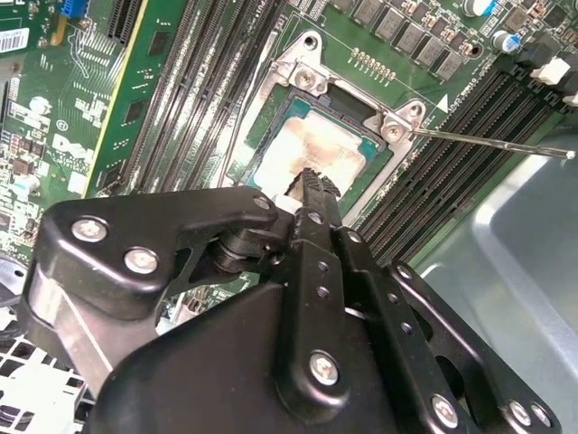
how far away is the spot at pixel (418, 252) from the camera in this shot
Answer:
0.205 metres.
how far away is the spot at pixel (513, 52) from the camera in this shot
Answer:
0.144 metres.
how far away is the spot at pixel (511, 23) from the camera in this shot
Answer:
0.140 metres.
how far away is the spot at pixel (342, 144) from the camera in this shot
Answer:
0.163 metres.
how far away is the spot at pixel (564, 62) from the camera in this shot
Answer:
0.135 metres.
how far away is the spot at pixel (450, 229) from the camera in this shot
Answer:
0.196 metres.
